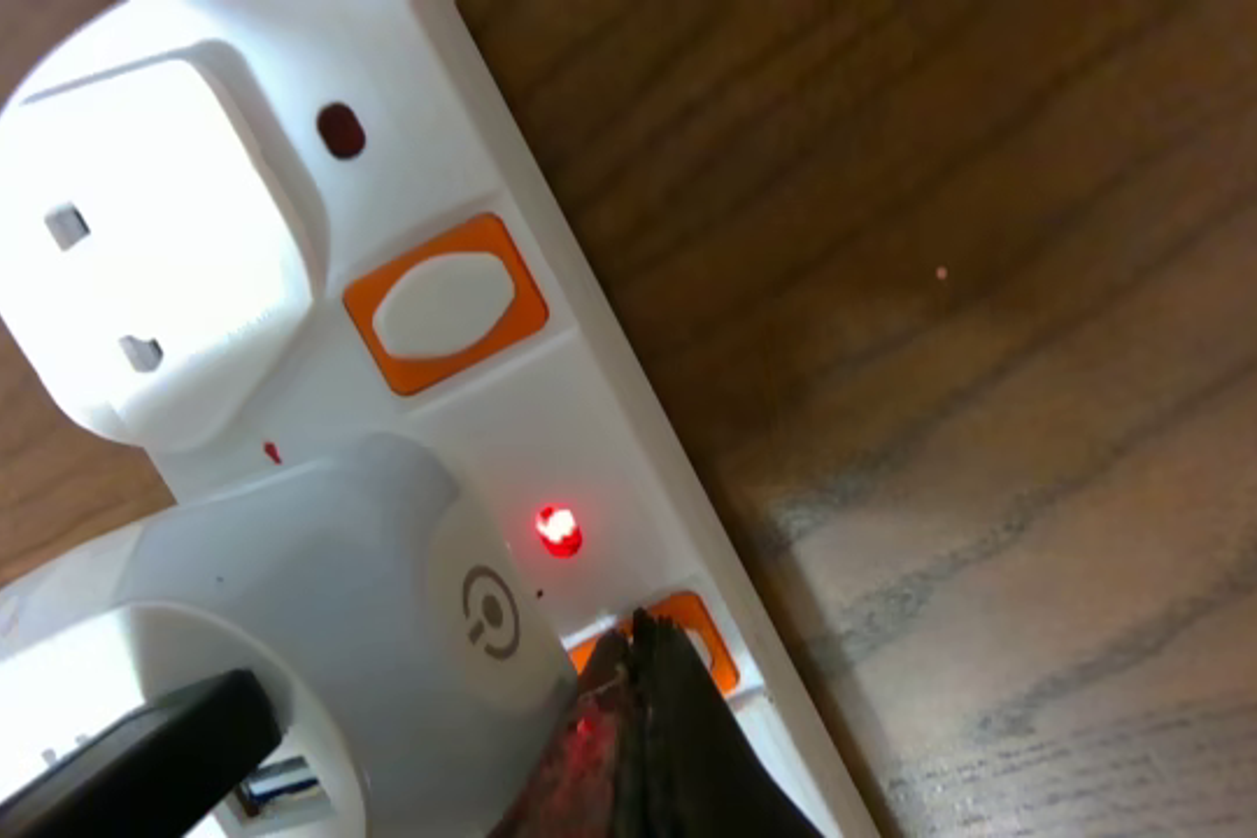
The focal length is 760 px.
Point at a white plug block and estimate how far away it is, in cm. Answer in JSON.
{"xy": [136, 247], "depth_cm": 9.2}
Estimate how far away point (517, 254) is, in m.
0.092
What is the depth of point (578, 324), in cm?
9.4
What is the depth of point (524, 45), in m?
0.102
